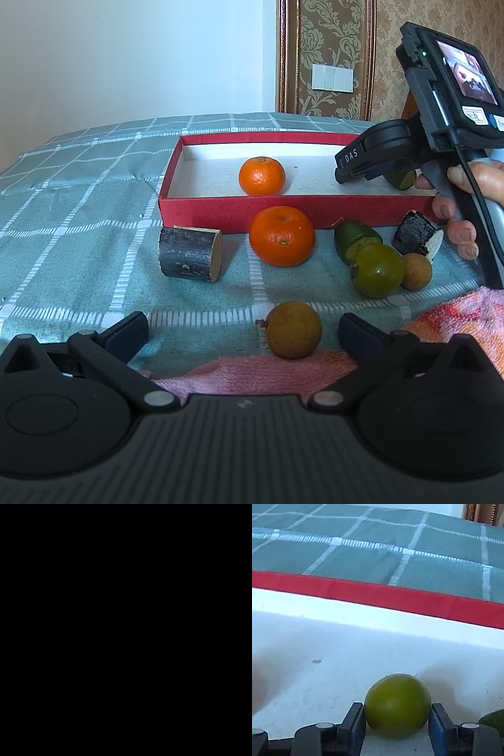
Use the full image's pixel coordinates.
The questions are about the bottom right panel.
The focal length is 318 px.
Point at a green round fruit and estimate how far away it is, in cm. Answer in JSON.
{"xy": [396, 711], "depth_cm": 12.7}
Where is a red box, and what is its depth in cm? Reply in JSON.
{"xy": [374, 603], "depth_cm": 22.4}
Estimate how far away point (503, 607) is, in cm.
21.1
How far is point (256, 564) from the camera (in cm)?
31.6
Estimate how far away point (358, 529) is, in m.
0.407
